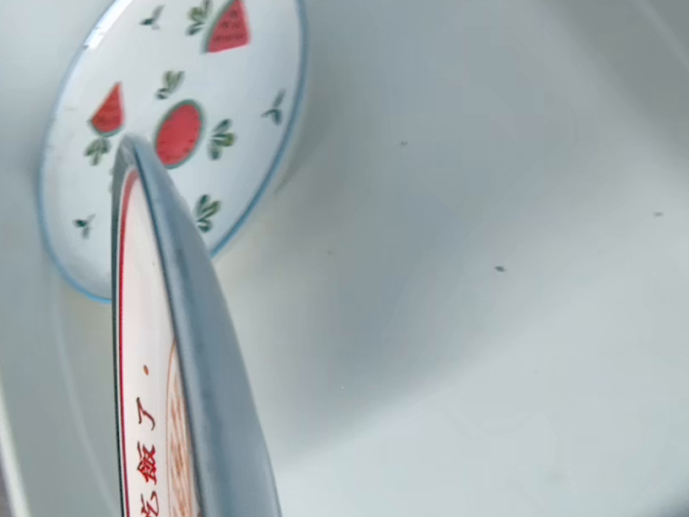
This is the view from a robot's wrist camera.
Input: depth from camera for the spot at pixel column 642, row 355
Output: About 23.8 cm.
Input: What distance is the spot at pixel column 170, row 438 from the camera at?
Output: About 17.4 cm.
Input: Identify whichever of the spot at pixel column 447, row 260 and the spot at pixel column 622, row 1 lies farther from the camera.
Output: The spot at pixel column 447, row 260.
Input: Depth-wise, which is further back, the spot at pixel column 620, row 254 or the spot at pixel column 227, row 174?
Output: The spot at pixel column 227, row 174.
Input: What is the distance between the camera and the spot at pixel column 418, row 78?
Output: About 31.2 cm.
